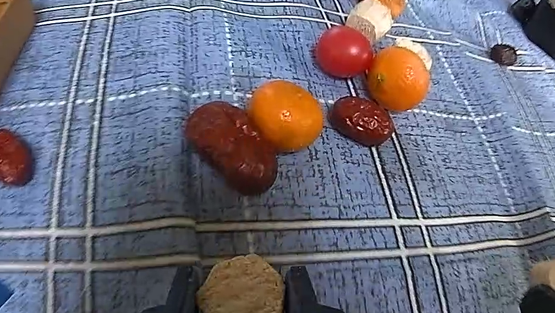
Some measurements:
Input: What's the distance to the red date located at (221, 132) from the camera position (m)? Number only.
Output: 0.149
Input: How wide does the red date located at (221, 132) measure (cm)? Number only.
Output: 2.3
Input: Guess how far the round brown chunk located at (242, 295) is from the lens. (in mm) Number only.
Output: 111
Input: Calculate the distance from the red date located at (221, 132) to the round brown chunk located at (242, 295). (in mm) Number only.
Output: 66
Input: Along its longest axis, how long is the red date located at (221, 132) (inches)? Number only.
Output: 1.7
